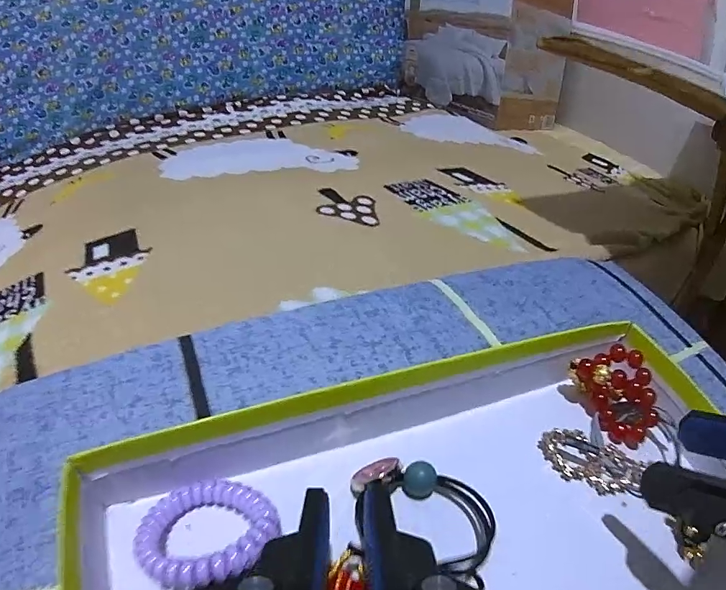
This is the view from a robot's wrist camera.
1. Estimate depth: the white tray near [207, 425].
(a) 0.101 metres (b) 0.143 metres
b
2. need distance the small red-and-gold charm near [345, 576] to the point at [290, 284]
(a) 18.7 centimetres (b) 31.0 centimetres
b
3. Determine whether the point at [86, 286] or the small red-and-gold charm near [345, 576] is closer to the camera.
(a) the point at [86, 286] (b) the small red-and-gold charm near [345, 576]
b
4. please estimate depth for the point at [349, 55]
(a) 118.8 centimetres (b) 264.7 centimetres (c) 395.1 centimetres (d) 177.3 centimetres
a
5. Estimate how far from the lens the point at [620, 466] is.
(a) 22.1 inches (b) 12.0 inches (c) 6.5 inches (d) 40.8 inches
c
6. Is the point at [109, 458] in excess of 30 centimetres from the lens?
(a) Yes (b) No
b
